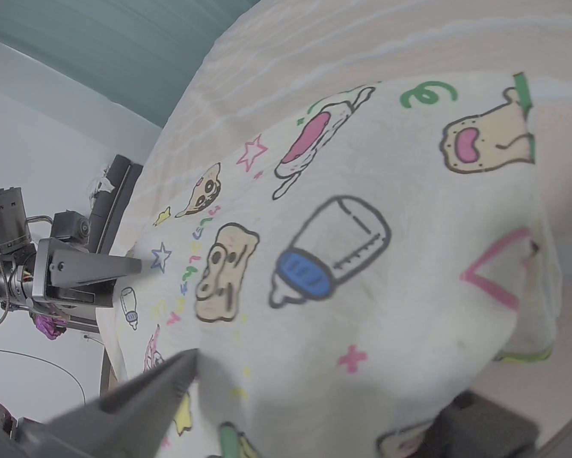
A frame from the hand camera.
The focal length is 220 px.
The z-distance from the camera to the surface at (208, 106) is 362 millimeters.
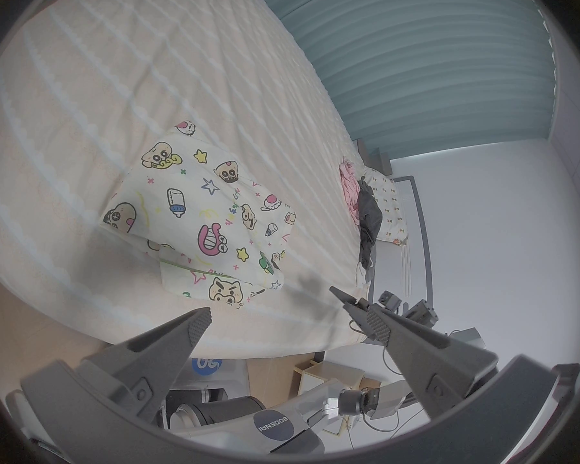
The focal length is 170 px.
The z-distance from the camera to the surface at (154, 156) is 168 millimeters.
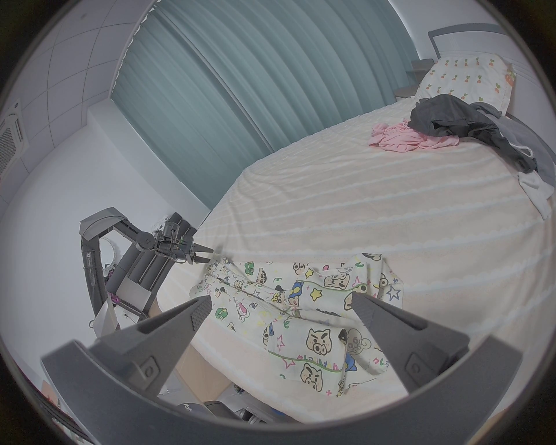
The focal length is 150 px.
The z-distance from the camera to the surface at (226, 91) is 1143 millimeters.
